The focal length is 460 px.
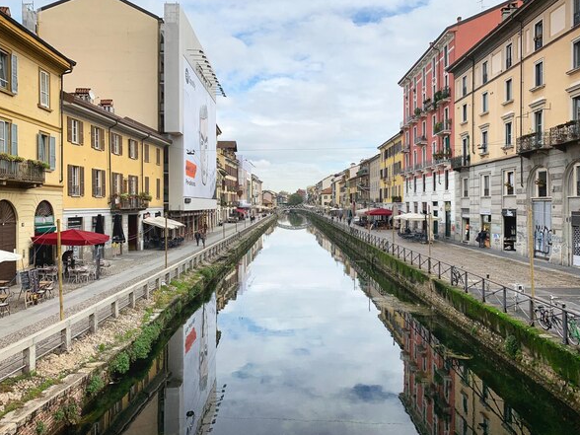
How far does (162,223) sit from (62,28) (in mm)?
18655

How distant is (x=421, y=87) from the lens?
4689 centimetres

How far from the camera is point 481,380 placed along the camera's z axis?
12.1 m

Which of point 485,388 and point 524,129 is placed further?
point 524,129

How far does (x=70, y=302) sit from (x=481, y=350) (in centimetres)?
1306

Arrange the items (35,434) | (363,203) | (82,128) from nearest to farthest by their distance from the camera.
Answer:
(35,434)
(82,128)
(363,203)

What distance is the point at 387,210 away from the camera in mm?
48541

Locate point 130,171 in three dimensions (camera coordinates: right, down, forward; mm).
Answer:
(-10933, -3182, 31154)

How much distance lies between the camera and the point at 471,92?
33243 millimetres

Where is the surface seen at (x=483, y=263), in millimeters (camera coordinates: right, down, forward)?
(9877, 2362, 23274)

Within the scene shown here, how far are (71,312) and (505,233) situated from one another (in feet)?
84.0

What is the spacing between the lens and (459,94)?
118ft

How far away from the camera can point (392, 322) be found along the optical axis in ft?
62.0

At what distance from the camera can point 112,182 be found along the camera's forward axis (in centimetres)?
2857

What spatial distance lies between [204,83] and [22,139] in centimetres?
3183

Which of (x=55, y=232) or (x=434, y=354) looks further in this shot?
(x=55, y=232)

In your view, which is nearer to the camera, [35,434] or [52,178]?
[35,434]

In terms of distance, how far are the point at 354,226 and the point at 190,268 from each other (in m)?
40.6

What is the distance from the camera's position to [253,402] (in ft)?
36.9

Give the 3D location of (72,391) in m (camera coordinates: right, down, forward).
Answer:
(-4.24, 3.39, 8.90)

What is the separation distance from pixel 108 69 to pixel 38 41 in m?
19.4

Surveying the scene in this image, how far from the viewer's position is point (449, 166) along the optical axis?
38296 millimetres

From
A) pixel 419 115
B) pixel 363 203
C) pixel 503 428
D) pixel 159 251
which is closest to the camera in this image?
pixel 503 428
